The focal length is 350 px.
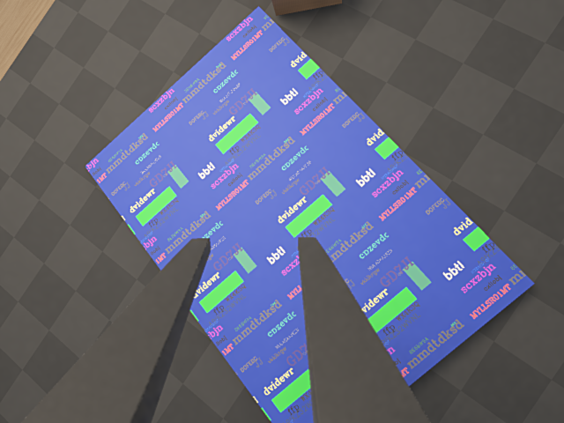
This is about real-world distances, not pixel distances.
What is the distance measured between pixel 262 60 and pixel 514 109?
0.159 m

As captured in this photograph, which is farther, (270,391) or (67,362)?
(67,362)

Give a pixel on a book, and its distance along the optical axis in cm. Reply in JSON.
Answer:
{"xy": [284, 179], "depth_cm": 21.9}

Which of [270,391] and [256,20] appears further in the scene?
[256,20]

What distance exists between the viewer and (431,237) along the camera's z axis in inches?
7.88

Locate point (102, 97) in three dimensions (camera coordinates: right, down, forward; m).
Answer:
(-0.134, -0.085, 0.260)

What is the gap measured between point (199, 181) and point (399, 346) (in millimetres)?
158

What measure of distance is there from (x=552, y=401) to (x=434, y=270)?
9.2 centimetres

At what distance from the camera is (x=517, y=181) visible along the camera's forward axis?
0.204 meters

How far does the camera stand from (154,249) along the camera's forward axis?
22.9 cm

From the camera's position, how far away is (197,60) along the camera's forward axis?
0.250 meters

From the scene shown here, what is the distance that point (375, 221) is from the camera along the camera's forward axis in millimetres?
206

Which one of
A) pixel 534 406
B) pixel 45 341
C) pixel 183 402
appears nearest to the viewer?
pixel 534 406

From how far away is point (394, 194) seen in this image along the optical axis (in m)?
0.206

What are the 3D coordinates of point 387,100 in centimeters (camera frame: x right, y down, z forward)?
(6.8, -7.2, 22.3)

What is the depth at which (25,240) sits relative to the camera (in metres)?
0.257

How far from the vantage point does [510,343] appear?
7.69 inches

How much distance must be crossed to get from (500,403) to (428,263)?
0.085 m
